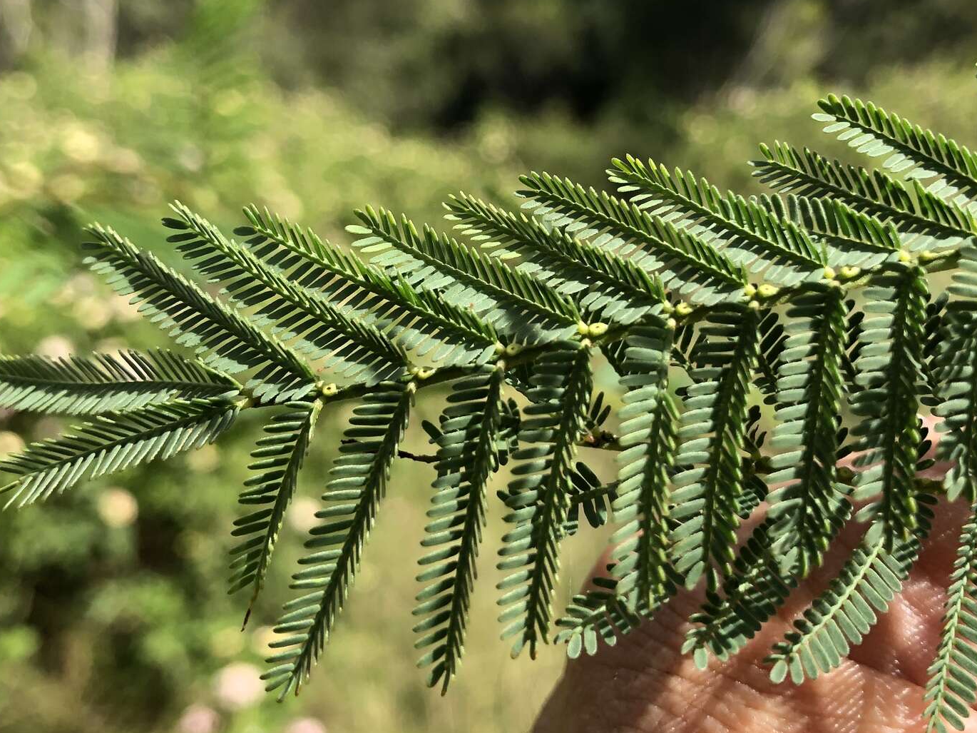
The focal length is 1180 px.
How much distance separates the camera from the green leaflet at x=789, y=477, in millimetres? 107
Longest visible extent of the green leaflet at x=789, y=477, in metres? 0.035
